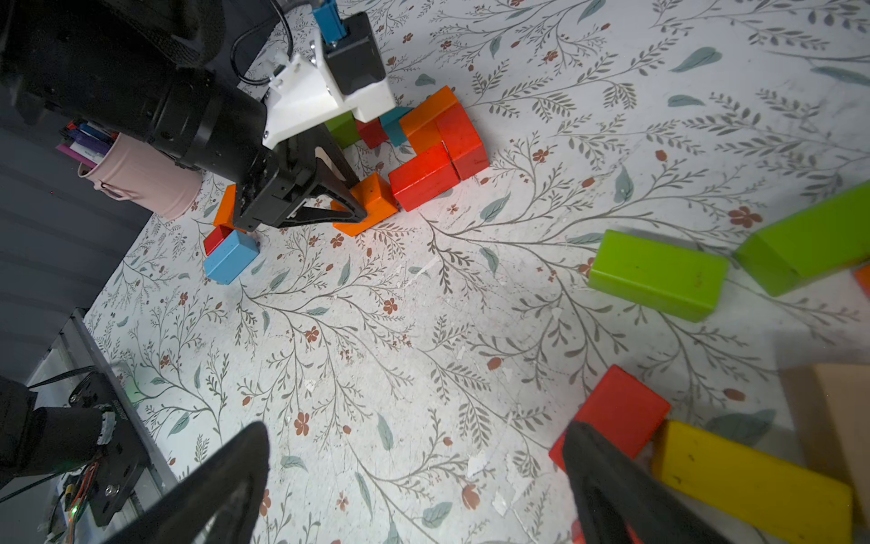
Question: Describe the move, relative to the hand, that would put the fingertips at the red block at (424, 176). Give it in meters.
Answer: right by 0.00 meters, up by 0.03 meters, forward by 0.22 meters

Question: Relative to my gripper, is the yellow brick at (768, 492) on the left or the right?
Answer: right

Question: Does the direction the gripper faces take it within 0.02 meters of the orange brick at (373, 191)? True or false?
Answer: false

Question: How far in the gripper's pointing direction does the orange brick at (373, 191) lie beyond the fingertips? Give it in meters.
Answer: 0.23 meters

Question: From the end effector's own viewpoint, up or down to point at the yellow brick at (768, 492)?
Answer: down

